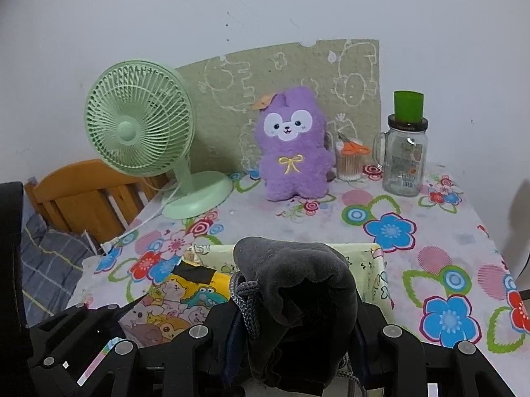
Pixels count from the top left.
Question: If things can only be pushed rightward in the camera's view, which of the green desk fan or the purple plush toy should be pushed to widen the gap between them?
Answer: The purple plush toy.

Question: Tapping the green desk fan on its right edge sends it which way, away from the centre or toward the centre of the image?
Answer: Away from the centre.

